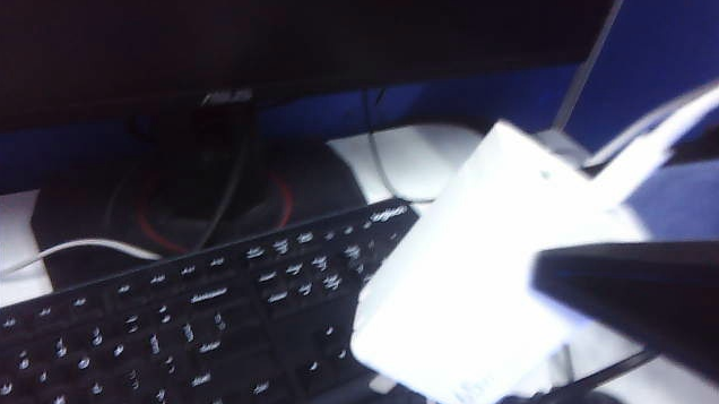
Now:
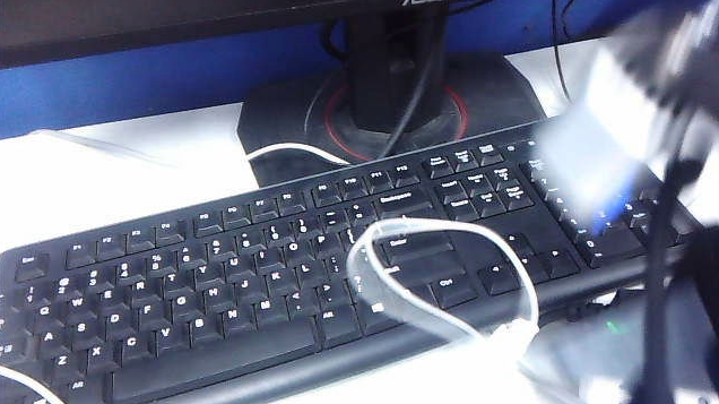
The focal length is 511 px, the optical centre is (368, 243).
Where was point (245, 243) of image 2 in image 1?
[24, 364]
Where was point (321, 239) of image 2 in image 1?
[120, 350]
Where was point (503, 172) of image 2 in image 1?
[321, 262]
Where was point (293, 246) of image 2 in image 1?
[84, 362]
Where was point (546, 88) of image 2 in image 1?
[366, 173]
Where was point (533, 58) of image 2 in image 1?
[352, 144]
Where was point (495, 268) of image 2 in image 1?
[314, 366]
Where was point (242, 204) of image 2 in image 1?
[24, 314]
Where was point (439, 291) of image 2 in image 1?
[253, 399]
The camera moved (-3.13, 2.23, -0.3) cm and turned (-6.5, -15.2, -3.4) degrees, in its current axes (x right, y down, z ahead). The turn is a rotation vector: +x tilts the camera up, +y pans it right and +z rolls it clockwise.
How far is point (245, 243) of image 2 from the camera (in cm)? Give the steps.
In image 1: (24, 364)
Lens distortion: small
Without the rotation = (24, 364) rotated by (6.5, 15.2, 3.4) degrees = (195, 279)
Parallax in x = 195 - 245 = -50 px
Pixels from centre = 195 - 368 = -173 px
Depth = (focal length * move right - pixels from centre * move ahead) / parallax = (511 * (-3.13) - (-173) * (-0.3)) / (-50) = (-1599.43 - 51.9) / (-50) = -1651.33 / (-50) = 33.0 cm
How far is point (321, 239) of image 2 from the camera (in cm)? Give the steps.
In image 1: (120, 350)
Lens distortion: small
Without the rotation = (120, 350) rotated by (6.5, 15.2, 3.4) degrees = (270, 274)
Parallax in x = 270 - 321 = -51 px
Pixels from centre = 270 - 368 = -98 px
Depth = (focal length * move right - pixels from centre * move ahead) / parallax = (511 * (-3.13) - (-98) * (-0.3)) / (-51) = (-1599.43 - 29.4) / (-51) = -1628.83 / (-51) = 31.9 cm
